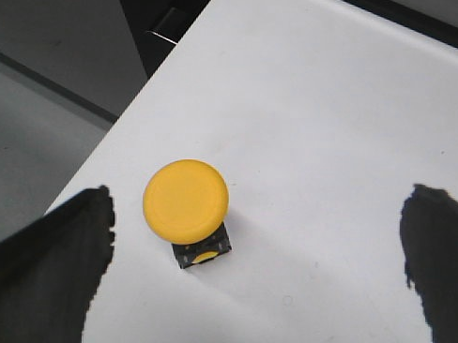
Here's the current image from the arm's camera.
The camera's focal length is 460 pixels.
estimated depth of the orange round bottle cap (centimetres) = 20.4
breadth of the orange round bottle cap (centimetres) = 3.7
